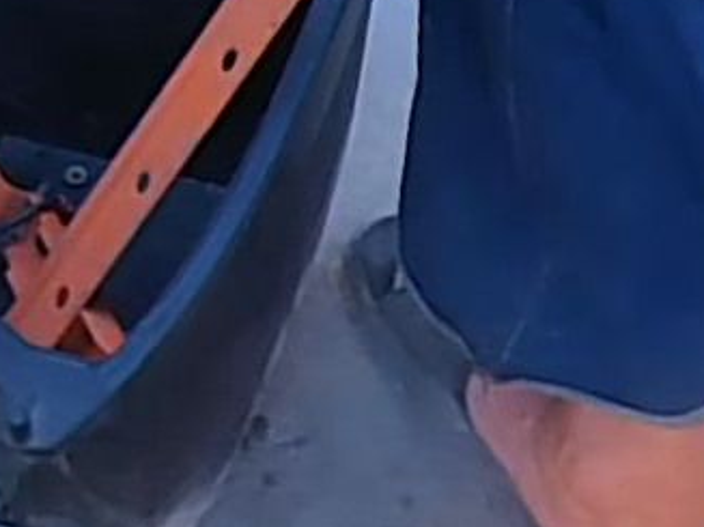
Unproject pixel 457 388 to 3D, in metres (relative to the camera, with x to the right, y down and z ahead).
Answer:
(0.054, 0.065, 0.712)

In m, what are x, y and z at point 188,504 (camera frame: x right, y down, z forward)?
(-0.078, 0.115, 0.641)

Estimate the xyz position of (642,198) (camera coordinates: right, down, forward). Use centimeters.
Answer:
(11.1, -2.5, 53.4)

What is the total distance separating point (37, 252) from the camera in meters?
0.70

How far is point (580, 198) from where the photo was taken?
0.55 m

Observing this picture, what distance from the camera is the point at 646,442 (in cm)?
61.0

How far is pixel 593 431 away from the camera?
0.63 meters

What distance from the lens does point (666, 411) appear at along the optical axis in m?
0.60

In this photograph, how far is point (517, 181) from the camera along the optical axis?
0.56 meters

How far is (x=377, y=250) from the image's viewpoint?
0.78 m

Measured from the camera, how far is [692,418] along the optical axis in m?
0.60

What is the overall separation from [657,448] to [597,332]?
64 mm

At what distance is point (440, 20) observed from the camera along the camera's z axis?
57.2 centimetres
